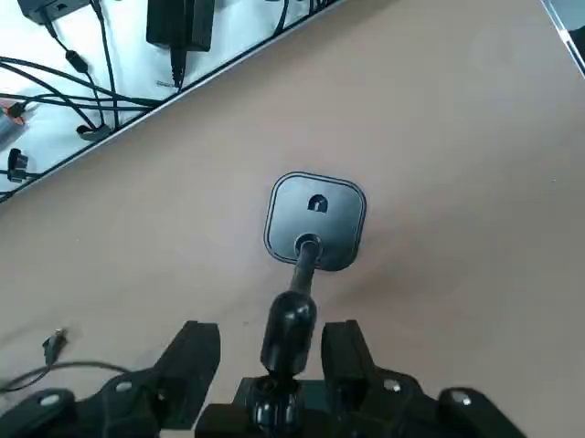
(1) Is the spot at pixel 425,90 less than 800 mm out from the lens? Answer in JSON.
Solution: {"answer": true}
(2) Along the viewing direction, how far away is the spot at pixel 411,282 (millimeters)? Answer in JSON.
Solution: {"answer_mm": 472}
(3) The spot at pixel 507,387 is how far from the camera (millimeters)? Answer in JSON.
Solution: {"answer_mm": 466}
(4) So how far is the spot at pixel 416,49 from the spot at pixel 93,329 (millimeters)? Answer in JSON.
Solution: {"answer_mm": 593}
(5) Where along the depth axis is the spot at pixel 511,106, counting from the camera (millimeters)? Answer in JSON.
Solution: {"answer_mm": 460}
(6) Estimate the distance from the camera to the spot at pixel 93,329. Measure in millimeters. Answer in JSON.
Solution: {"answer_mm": 502}
